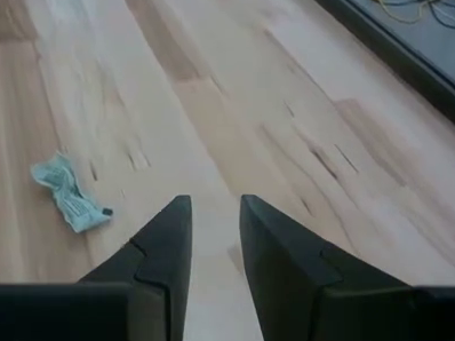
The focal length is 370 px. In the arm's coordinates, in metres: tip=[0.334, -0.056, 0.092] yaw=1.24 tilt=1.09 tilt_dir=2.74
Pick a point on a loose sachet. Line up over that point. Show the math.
Loose sachet: pixel (71, 195)
Spot straight below the gripper: (171, 322)
Offset right in the picture: about -0.063 m
Offset up in the picture: about 0.067 m
Picture right, in the arm's axes = (cos(yaw), sin(yaw)) = (cos(1.24), sin(1.24)) = (0.325, 0.946)
Picture up, in the arm's axes = (-sin(yaw), cos(yaw)) = (-0.946, 0.325)
Move = offset right * picture right + offset up * picture up = -0.063 * (0.325, 0.946) + 0.067 * (-0.946, 0.325) = (-0.084, -0.038) m
Target = tip + move = (0.334, -0.056) + (-0.084, -0.038) = (0.250, -0.094) m
Distance to move = sqrt((-0.084)^2 + (-0.038)^2) = 0.092 m
Already lined up (within 0.02 m)? 0.092 >= 0.02, so no
